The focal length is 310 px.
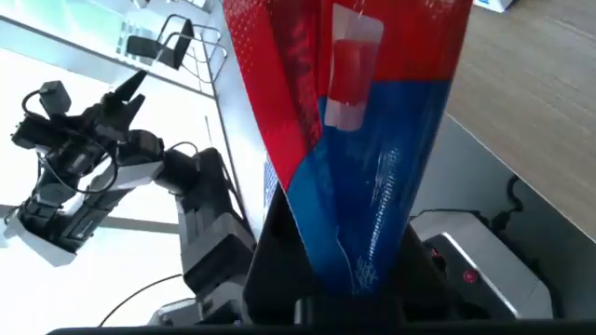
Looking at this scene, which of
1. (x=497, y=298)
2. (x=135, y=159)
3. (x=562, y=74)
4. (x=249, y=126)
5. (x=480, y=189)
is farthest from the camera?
(x=249, y=126)

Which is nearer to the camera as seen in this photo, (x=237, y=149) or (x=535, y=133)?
(x=535, y=133)

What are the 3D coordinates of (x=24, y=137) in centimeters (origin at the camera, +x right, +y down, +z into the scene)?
(-41.5, -4.1, 46.0)

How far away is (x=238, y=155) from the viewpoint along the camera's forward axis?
242.1 centimetres

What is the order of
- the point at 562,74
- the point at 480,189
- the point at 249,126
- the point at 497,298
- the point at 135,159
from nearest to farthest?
the point at 562,74, the point at 135,159, the point at 497,298, the point at 480,189, the point at 249,126

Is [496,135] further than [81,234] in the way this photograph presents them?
No

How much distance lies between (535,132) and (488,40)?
0.137m

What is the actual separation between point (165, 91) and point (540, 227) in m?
2.967

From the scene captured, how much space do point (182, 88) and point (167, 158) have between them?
269.5cm

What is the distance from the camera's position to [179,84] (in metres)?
3.028

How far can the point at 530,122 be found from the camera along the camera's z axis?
12.40 inches

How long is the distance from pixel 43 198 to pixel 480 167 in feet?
3.840

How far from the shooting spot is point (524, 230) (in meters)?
0.883

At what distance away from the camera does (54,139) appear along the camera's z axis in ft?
1.568

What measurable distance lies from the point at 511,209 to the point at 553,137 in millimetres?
746

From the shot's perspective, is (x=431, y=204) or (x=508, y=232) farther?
(x=431, y=204)

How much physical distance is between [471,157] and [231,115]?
6.833ft

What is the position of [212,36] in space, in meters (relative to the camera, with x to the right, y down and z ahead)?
(-0.984, -1.502, 3.563)

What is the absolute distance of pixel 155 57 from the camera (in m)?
2.936

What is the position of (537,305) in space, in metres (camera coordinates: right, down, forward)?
(0.654, 0.384, 0.815)

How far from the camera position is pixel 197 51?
11.799 ft

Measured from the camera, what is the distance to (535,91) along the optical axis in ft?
1.047

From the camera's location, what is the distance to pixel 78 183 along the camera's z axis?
0.530m
